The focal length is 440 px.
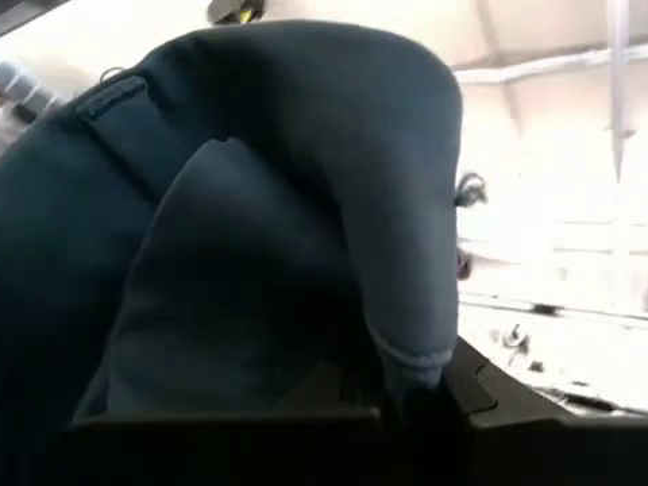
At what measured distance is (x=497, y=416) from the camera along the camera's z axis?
5.5 cm

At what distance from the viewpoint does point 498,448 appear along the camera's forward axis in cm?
4.8

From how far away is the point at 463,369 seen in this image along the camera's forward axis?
6.9 cm

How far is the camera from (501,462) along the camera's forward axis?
0.05 metres

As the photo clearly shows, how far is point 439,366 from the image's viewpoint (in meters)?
0.07

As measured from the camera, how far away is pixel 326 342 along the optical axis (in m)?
0.10

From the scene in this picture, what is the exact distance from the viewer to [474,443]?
5.4 centimetres

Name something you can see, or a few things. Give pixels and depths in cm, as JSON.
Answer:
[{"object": "teal-green garment", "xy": [388, 324], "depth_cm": 8.3}]

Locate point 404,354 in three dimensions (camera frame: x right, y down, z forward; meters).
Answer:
(0.015, 0.021, 0.081)

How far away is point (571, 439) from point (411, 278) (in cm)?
4.8

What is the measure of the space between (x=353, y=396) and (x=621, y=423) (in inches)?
1.37

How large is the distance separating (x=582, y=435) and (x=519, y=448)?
0.036ft

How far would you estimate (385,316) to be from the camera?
83 mm

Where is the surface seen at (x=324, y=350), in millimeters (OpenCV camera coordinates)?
(0, 26, 104)
